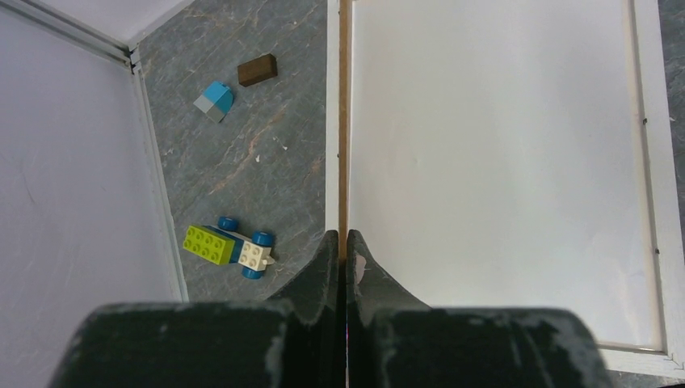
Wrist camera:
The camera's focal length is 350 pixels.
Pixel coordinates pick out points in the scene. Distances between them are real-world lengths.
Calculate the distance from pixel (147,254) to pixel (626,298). About 65.3 cm
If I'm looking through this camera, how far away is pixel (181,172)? About 56.1 cm
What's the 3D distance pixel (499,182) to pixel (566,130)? About 8.0 cm
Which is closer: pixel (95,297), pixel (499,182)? Pixel (499,182)
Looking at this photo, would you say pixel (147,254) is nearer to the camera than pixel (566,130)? No
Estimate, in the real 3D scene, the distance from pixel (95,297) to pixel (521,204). About 57.0 cm
